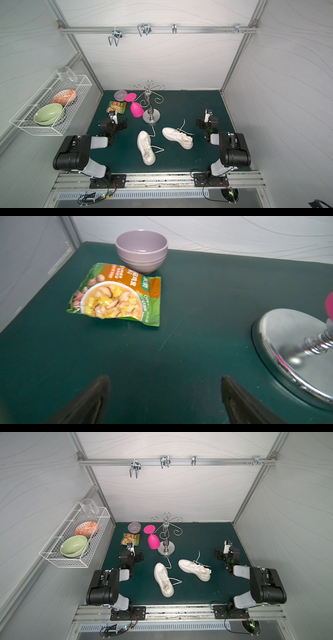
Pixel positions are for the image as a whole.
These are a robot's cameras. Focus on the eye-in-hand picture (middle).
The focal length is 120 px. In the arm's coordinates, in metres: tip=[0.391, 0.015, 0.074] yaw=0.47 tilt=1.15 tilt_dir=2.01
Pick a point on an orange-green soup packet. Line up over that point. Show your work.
Orange-green soup packet: at (117, 295)
Spot straight below the gripper: (161, 395)
Offset right in the picture ≈ -0.080 m
Offset up in the picture ≈ 0.132 m
Picture right, in the arm's axes = (cos(yaw), sin(yaw)) = (cos(0.47), sin(0.47)) = (0.892, 0.453)
Picture up, in the arm's axes = (-sin(yaw), cos(yaw)) = (-0.453, 0.892)
Move = offset right × picture right + offset up × picture up = -0.080 × (0.892, 0.453) + 0.132 × (-0.453, 0.892) = (-0.131, 0.082) m
New position = tip + move = (0.391, 0.015) + (-0.131, 0.082) = (0.260, 0.097) m
Distance to move = √((-0.131)² + 0.082²) = 0.155 m
Lined up before the move (within 0.02 m)? 0.155 ≥ 0.02, so no
